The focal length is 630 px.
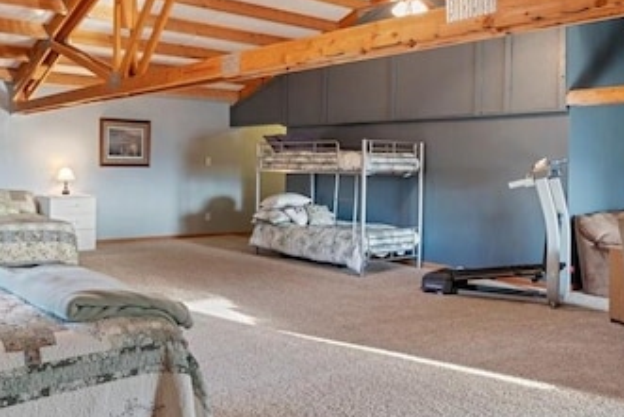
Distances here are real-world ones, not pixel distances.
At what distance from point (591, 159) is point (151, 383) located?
608 centimetres

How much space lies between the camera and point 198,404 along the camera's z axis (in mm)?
2409

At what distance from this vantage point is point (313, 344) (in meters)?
4.53

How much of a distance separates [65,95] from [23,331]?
5.71 meters

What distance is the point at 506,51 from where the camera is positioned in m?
7.06

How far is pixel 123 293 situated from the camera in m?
2.50

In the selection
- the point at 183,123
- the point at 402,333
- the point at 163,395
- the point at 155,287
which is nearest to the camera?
the point at 163,395

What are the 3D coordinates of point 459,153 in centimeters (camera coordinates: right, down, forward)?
(176, -69, 777)

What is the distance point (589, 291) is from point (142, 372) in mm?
5504

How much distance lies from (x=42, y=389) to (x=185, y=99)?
28.1 feet

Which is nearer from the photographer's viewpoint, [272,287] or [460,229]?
[272,287]

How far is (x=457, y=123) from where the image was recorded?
7772 millimetres

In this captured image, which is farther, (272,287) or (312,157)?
(312,157)

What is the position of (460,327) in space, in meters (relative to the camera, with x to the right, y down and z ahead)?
(1.12, 0.89, 5.08)

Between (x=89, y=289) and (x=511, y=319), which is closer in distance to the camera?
(x=89, y=289)

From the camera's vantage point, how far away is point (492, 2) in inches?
130

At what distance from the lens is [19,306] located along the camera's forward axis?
2640 mm

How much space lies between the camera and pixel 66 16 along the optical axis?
6.79m

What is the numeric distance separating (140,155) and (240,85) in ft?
6.71

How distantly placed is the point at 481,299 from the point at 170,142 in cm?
593

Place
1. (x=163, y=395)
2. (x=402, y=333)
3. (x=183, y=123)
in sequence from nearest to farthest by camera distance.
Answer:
(x=163, y=395)
(x=402, y=333)
(x=183, y=123)

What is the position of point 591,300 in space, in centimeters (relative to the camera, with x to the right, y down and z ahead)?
(255, 82, 618)

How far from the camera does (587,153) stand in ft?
23.1
